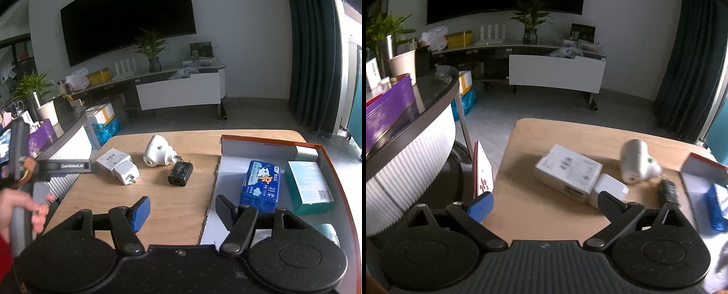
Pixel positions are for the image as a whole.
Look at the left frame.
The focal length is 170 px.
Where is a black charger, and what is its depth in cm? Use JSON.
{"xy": [180, 173], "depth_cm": 28.5}
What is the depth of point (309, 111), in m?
0.924
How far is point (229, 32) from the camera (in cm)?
104.9
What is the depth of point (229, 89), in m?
1.394
